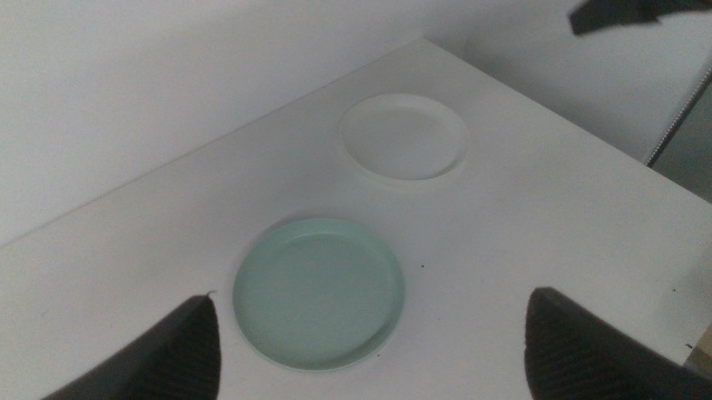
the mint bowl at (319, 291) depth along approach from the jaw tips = 15.1in.
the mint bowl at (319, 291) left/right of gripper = Left.
